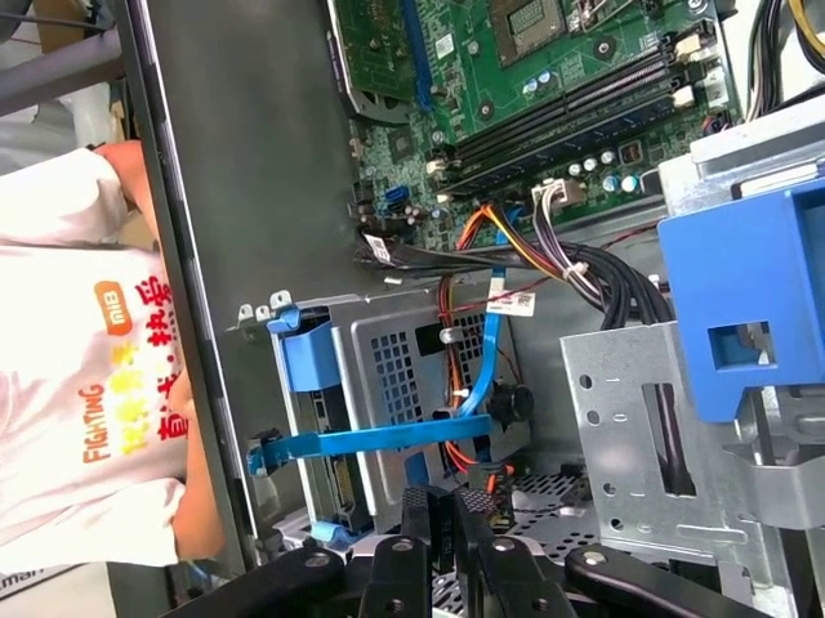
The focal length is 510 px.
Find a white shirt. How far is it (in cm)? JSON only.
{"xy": [77, 388], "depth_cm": 63.9}
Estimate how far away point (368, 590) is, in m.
0.091
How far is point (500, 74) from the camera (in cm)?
30.1
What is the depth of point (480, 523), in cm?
13.2
